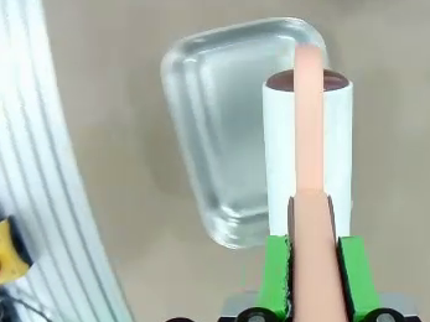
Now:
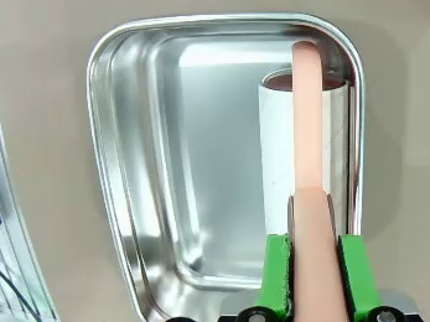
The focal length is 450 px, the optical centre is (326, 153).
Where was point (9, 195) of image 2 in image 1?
[39, 233]
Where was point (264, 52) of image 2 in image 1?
[254, 50]
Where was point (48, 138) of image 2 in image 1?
[113, 137]
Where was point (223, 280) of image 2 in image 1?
[251, 207]
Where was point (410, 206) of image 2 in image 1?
[357, 126]
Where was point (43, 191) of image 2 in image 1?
[110, 179]
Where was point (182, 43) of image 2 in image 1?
[204, 54]
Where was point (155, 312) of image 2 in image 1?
[216, 227]
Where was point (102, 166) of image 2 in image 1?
[179, 123]
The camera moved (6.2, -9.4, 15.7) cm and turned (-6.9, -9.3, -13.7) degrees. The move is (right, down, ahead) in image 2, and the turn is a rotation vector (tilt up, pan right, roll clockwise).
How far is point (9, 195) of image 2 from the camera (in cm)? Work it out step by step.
Same point in image 1: (39, 233)
Lens distortion: too large to triangulate
Depth by eye ≈ 44.8 cm
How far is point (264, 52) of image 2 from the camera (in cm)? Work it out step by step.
Same point in image 1: (254, 50)
Lens distortion: small
Without the rotation = (254, 50) rotated by (6.9, 9.3, 13.7) degrees = (359, -13)
Shift in x = 359 − 264 = 95 px
Pixels from centre = 359 − 326 = 33 px
Depth = (focal length × move right − pixels from centre × move ahead) ÷ shift = (450 × 6.2 − 33 × 15.7) ÷ 95 = (2790 − 518.1) ÷ 95 = 2271.9 ÷ 95 = 23.9 cm
